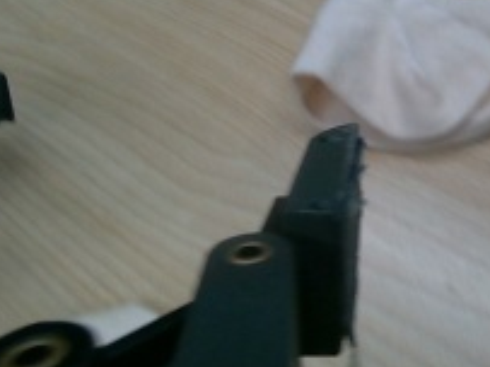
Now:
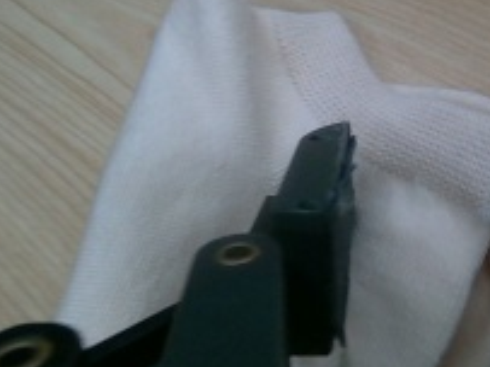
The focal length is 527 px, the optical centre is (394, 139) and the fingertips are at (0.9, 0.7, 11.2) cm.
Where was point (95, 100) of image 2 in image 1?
[288, 22]
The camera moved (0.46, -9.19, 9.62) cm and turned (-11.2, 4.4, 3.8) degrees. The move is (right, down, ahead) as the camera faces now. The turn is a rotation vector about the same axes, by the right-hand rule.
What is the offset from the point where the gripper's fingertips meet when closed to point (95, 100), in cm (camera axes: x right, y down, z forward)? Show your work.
Same point in image 1: (288, 22)
Lens distortion: small
Without the rotation = (288, 22) rotated by (11.2, -4.4, -3.8) degrees = (225, -87)
Disparity in y = -87 − 100 = -187 px
Pixels from centre = -87 − 139 = -226 px
Depth = (focal length × move down − pixels from centre × move ahead) / disparity = (527 × (-9.19) − (-226) × 9.62) / (-187) = (-4843.13 − (-2174.12)) / (-187) = -2669.01 / (-187) = 14.3 cm
Right of the camera = (x − centre x) × depth / focal length = (95 − 394) × 14.3 / 527 = -8.1 cm
Down from the camera = (y − centre y) × depth / focal length = (100 − 139) × 14.3 / 527 = -1.1 cm
Offset = (right, down, depth) − fingertips = (-8.1, -1.1, 14.3) − (0.9, 0.7, 11.2) = (-9.0, -1.8, 3.1) cm
Is that point where the fingertips would close? no
